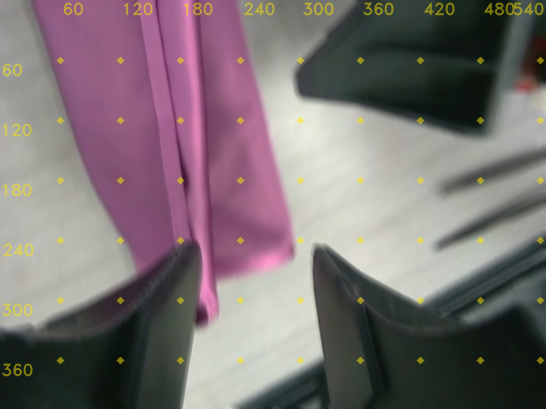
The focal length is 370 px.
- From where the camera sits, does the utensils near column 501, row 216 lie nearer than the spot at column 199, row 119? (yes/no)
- No
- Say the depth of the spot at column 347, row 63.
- I'd say 14.4 centimeters.
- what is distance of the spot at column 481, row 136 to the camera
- About 12.9 centimeters.
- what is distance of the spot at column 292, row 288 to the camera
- The depth is 27.3 centimeters.
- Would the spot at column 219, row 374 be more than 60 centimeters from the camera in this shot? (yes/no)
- No
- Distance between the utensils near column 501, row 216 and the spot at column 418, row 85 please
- Around 23.6 centimeters.
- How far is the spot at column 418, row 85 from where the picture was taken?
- 13.8 centimeters or so.
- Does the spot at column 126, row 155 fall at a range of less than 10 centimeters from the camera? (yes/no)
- No
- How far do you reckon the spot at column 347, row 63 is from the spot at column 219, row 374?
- It comes to 23.8 centimeters.
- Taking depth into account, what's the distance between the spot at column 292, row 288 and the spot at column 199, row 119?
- Straight line: 14.5 centimeters.
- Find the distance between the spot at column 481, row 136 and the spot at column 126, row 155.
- approx 15.7 centimeters
